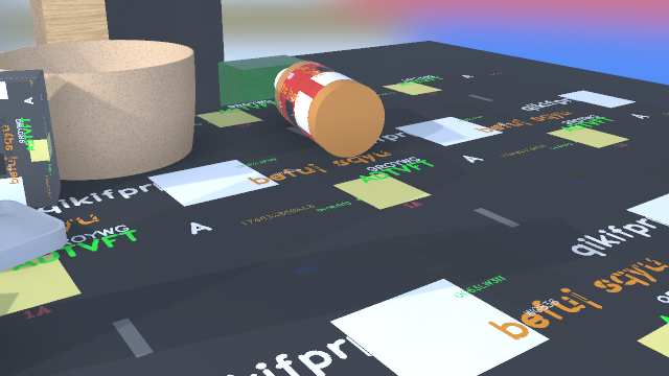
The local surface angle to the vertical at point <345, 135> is 0 deg.
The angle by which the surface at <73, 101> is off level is 88 deg.
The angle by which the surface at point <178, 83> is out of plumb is 2 deg.
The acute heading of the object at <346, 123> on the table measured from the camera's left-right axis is 68 deg.
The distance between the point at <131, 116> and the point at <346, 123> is 6 inches.
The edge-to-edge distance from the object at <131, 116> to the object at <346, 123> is 3 inches.
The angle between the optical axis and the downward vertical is 69 deg.
